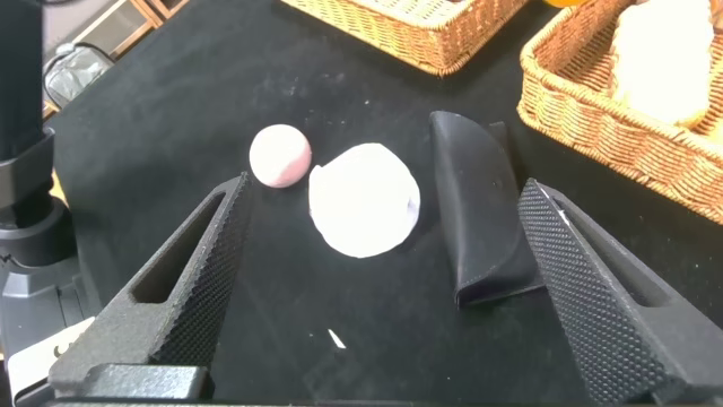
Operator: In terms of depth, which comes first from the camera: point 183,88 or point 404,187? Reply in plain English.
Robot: Point 404,187 is closest.
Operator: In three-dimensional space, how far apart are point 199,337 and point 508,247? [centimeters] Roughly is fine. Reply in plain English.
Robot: I'd say 24cm.
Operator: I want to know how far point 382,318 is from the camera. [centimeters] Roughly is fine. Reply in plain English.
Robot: That's 31cm.
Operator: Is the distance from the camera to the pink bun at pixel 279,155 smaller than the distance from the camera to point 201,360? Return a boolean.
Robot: False
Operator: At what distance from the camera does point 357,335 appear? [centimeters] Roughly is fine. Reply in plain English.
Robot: About 31cm from the camera.
